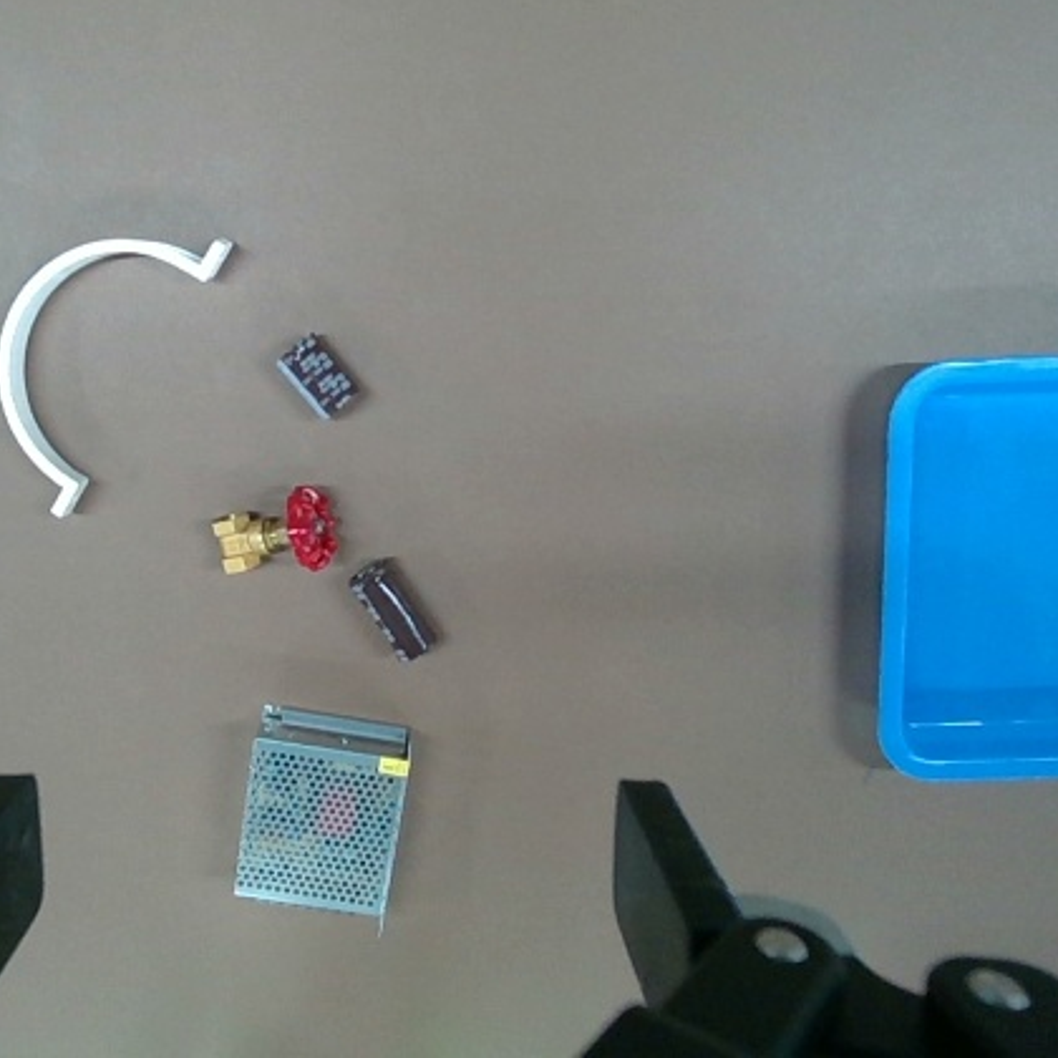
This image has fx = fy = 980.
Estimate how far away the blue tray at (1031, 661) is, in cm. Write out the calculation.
True size ≈ 26.2 cm
Opposite edges: (1032, 358), (1032, 777)
Size in pixels = 777 − 358 = 419 px
Distance = focal length × true size / size in pixels = 980 × 26.2 / 419 = 61.3 cm
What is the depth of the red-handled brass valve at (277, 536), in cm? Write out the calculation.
True size ≈ 7.5 cm
Opposite edges: (221, 551), (335, 521)
Size in pixels = √((335 − 221)² + (551 − 521)²) = 118 px
Distance = focal length × true size / size in pixels = 980 × 7.5 / 118 = 62.3 cm
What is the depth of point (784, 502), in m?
0.618
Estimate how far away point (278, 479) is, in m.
0.623
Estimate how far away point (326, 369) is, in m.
0.587
